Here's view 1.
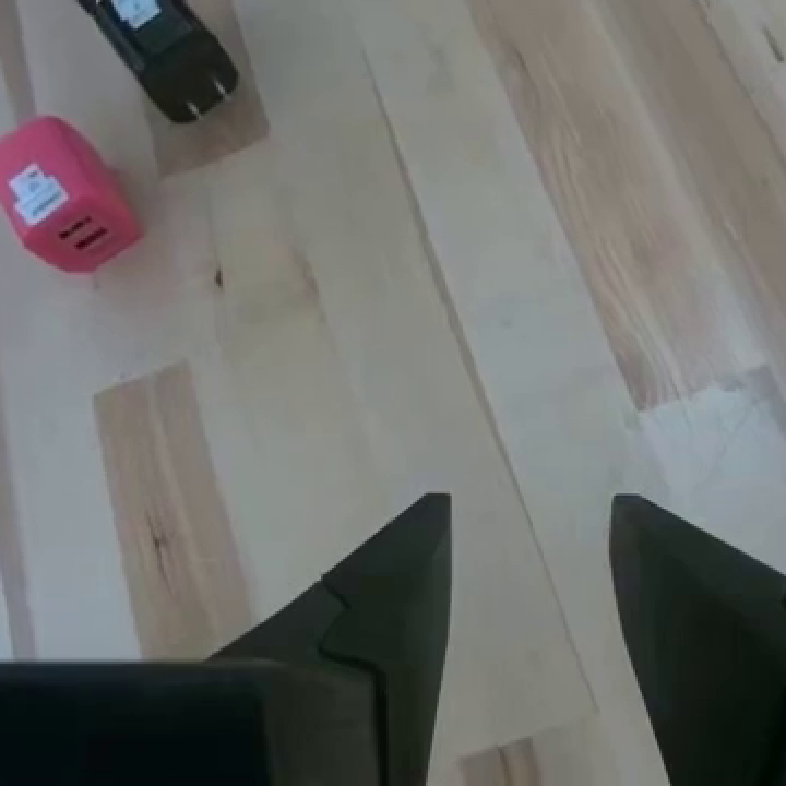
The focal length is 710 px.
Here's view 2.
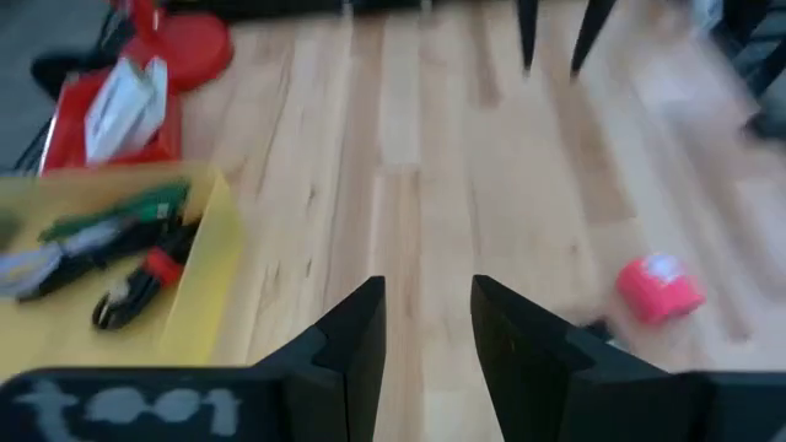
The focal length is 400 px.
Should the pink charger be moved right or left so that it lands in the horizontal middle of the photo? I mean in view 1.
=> right
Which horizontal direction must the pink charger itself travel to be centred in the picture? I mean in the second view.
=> left
